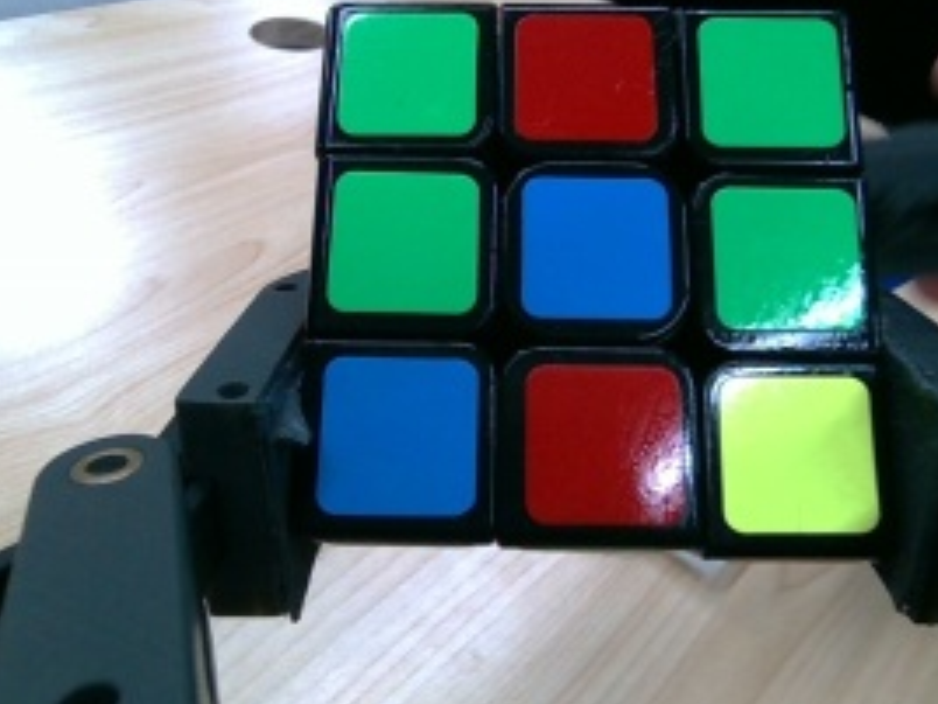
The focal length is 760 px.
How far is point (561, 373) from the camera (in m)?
0.078
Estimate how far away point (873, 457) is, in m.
0.078
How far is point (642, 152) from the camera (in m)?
0.085
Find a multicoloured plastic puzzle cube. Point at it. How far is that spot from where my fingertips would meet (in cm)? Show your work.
Where the fingertips would meet: pixel (557, 321), depth: about 11.2 cm
Multicoloured plastic puzzle cube: pixel (589, 327), depth: about 8.0 cm
Ahead = object depth - fingertip depth = 8.0 - 11.2 = -3.2 cm
Right of the fingertips: about 0.1 cm
Down from the fingertips: about 0.0 cm
Straight-line distance = sqrt(ahead^2 + right^2 + down^2) = sqrt((-3.2)^2 + 0.1^2 + 0.0^2) = 3.2 cm
